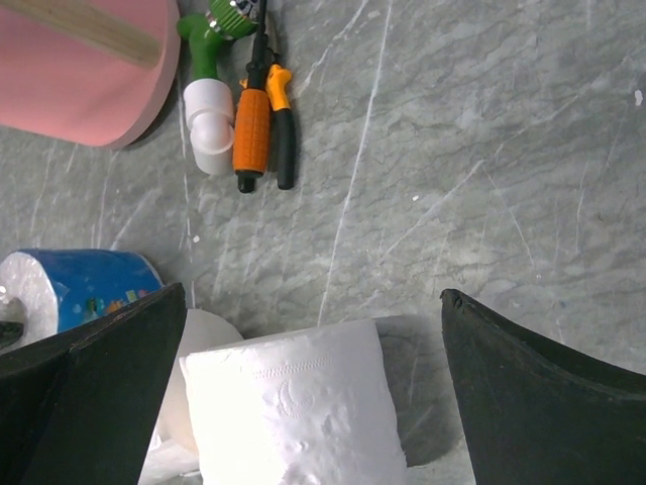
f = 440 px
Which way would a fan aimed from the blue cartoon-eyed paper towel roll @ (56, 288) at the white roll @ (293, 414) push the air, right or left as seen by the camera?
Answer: right
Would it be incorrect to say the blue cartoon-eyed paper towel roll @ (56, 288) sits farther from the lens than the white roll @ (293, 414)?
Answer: no
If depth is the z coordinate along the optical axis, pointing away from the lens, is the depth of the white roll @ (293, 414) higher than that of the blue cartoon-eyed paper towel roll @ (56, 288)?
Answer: no
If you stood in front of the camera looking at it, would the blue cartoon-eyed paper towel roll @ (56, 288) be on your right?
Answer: yes
